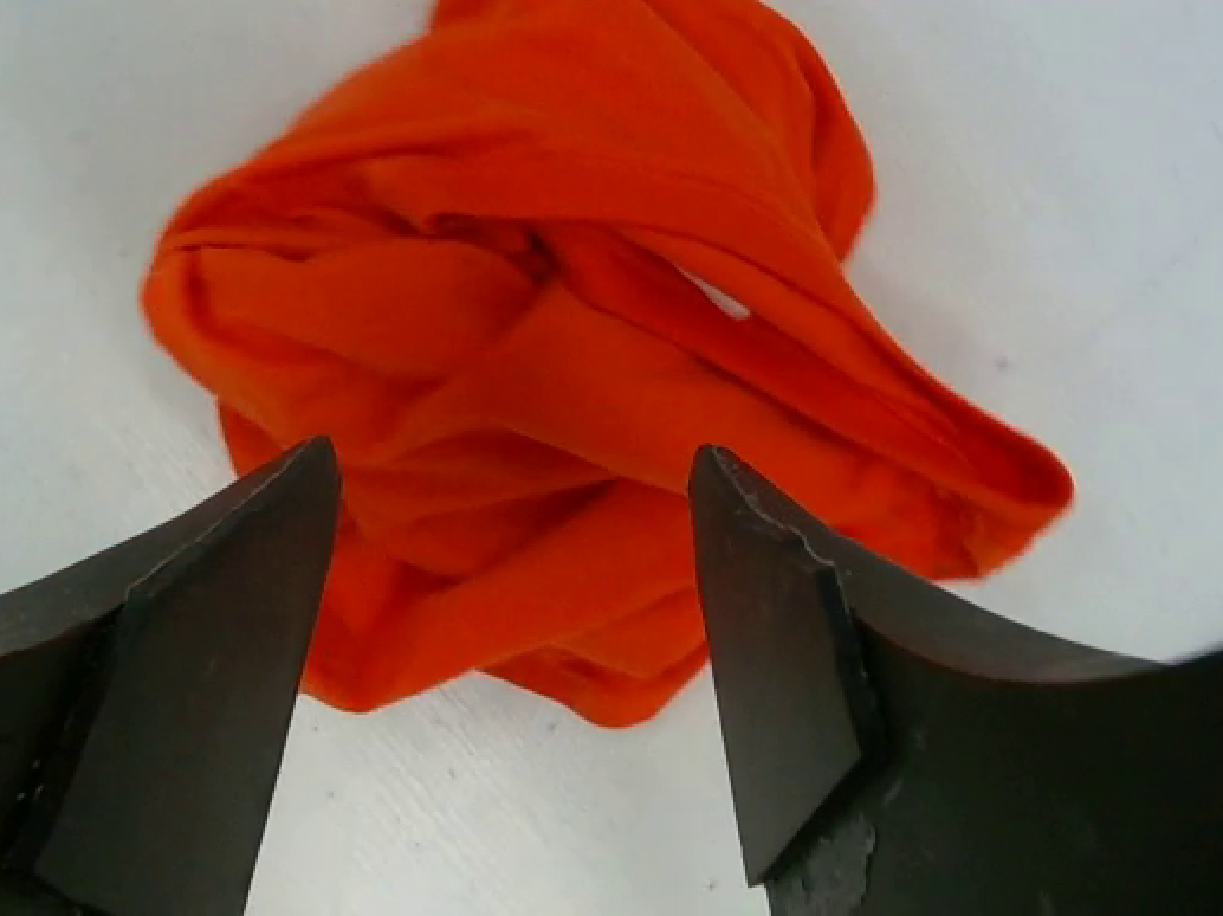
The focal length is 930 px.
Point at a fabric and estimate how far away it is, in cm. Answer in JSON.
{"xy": [533, 266], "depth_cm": 25.0}
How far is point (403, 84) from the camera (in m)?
0.257
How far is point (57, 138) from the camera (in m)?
0.308
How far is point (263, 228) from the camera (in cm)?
24.1
